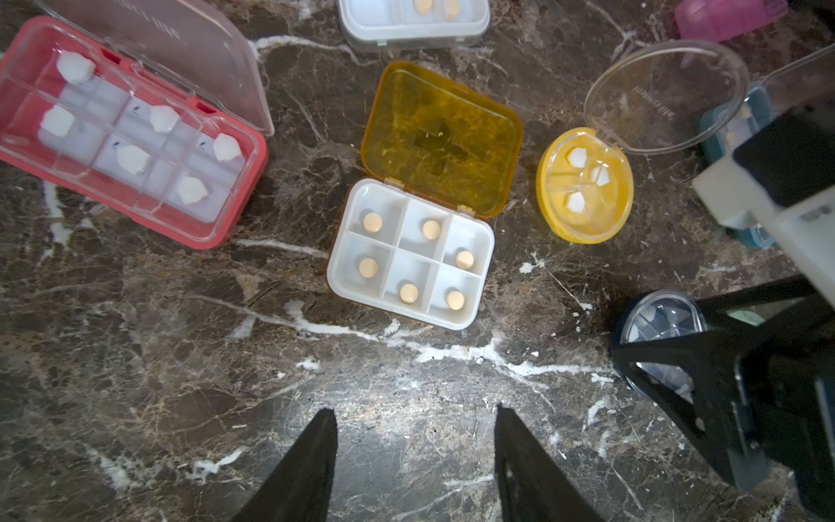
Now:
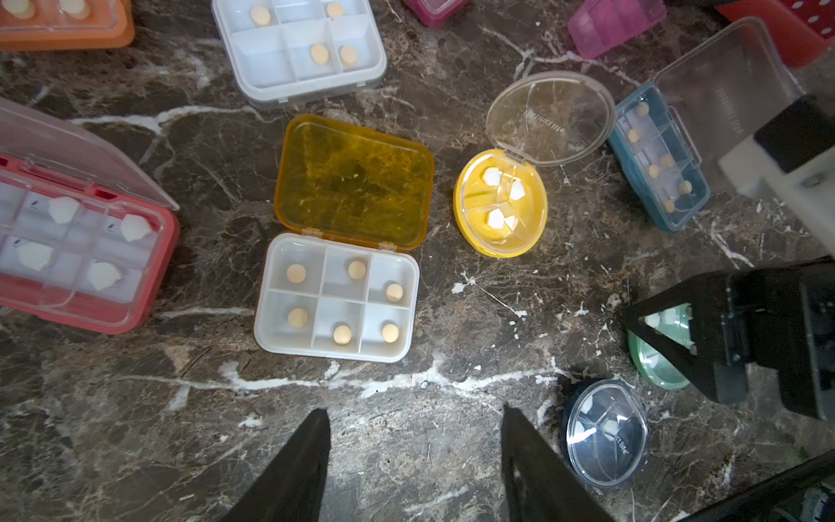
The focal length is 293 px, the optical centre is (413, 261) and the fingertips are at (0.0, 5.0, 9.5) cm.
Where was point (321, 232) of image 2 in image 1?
[402, 185]
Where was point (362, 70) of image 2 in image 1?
[465, 23]
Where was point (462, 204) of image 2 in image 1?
[545, 180]
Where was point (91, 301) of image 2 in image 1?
[177, 215]
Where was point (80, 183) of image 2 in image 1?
[182, 94]
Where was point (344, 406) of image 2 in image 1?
[399, 366]
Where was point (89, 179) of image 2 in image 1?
[193, 91]
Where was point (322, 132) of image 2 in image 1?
[413, 84]
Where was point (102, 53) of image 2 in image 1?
out of view
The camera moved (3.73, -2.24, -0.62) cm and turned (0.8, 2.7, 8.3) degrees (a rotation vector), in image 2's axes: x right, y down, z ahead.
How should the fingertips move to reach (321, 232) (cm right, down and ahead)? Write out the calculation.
Match in image 1: (402, 185)
Lens distortion: small
Corrected for the turn = (402, 185) rotated by (-0.8, -2.7, -8.3) degrees = (378, 192)
Shift in x = 378 - 321 = 57 px
Pixels from centre = 378 - 413 = -35 px
Depth = (focal length × move right - pixels from centre × move ahead) / shift = (293 × 3.73 - (-35) × (-0.62)) / 57 = (1092.89 - 21.7) / 57 = 1071.19 / 57 = 18.8 cm
Right of the camera ≈ -5.9 cm
Down from the camera ≈ -1.7 cm
From the fingertips = (right, down, depth) - fingertips = (-5.9, -1.7, 18.8) - (0.0, 5.0, 9.5) = (-5.9, -6.7, 9.3) cm
Would the fingertips close on that exact spot? no
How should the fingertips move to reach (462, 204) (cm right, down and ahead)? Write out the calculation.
Match in image 1: (545, 180)
Lens distortion: small
Corrected for the turn = (545, 180) rotated by (-0.8, -2.7, -8.3) degrees = (516, 169)
Shift in x = 516 - 462 = 54 px
Pixels from centre = 516 - 413 = 103 px
Depth = (focal length × move right - pixels from centre × move ahead) / shift = (293 × 3.73 - 103 × (-0.62)) / 54 = (1092.89 - (-63.86)) / 54 = 1156.75 / 54 = 21.4 cm
Right of the camera ≈ 3.6 cm
Down from the camera ≈ -3.9 cm
From the fingertips = (right, down, depth) - fingertips = (3.6, -3.9, 21.4) - (0.0, 5.0, 9.5) = (3.6, -8.9, 11.9) cm
Would the fingertips close on that exact spot? no
